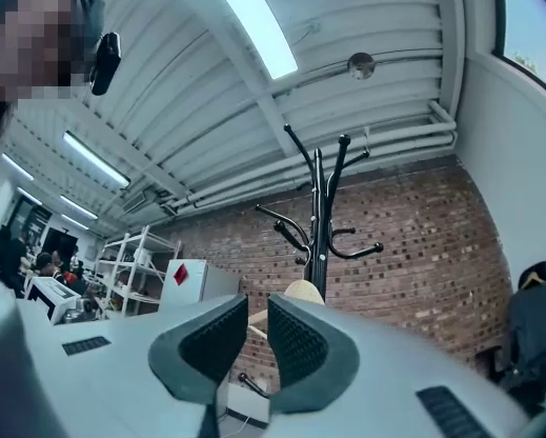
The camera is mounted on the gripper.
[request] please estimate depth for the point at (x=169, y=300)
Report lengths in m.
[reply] 1.13 m or so.
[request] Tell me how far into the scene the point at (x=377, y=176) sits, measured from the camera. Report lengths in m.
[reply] Somewhere near 1.52 m.
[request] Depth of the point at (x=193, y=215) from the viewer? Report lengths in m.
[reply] Its depth is about 2.49 m.
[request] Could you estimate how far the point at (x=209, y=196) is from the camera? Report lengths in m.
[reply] Estimated at 2.12 m.
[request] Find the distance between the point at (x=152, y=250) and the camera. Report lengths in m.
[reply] The depth is 2.31 m.
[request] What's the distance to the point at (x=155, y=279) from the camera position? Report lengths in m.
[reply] 2.14 m from the camera.
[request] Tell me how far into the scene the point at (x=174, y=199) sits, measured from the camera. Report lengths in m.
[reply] About 2.35 m from the camera.
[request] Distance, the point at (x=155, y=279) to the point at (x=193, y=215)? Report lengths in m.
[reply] Just about 1.27 m.
